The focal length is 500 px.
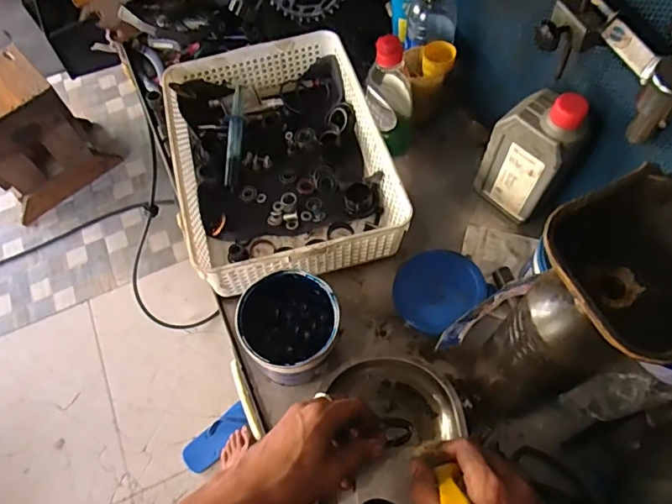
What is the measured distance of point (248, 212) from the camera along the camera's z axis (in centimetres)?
64.2

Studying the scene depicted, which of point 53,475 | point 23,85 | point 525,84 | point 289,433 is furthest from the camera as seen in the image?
point 23,85

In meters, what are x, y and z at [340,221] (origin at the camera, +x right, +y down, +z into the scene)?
(0.005, -0.039, 0.632)

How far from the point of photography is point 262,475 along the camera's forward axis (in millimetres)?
399

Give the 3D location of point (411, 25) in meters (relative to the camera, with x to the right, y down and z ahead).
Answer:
(0.099, -0.300, 0.669)

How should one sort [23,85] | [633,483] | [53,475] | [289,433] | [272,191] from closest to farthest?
[289,433] → [633,483] → [272,191] → [53,475] → [23,85]

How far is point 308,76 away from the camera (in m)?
0.726

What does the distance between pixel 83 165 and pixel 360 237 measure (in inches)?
57.90

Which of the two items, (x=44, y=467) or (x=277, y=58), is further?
(x=44, y=467)

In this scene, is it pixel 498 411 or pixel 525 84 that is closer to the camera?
pixel 498 411

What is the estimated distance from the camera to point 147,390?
4.618ft

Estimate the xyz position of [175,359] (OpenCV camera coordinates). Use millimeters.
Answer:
(-466, 314, 1437)

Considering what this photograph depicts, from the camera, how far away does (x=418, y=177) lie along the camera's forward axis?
712 millimetres

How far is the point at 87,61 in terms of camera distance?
1082 mm

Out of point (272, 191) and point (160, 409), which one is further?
point (160, 409)

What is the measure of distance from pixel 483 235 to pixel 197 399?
1068 mm

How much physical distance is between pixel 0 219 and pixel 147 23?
1.360 meters

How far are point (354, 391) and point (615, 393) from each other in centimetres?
26.5

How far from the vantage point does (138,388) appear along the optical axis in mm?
1414

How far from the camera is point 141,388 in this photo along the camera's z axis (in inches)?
55.51

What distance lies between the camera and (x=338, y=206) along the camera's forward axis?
64.1 centimetres

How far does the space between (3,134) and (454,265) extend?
139.9 centimetres

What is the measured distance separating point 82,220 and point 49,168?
0.257m
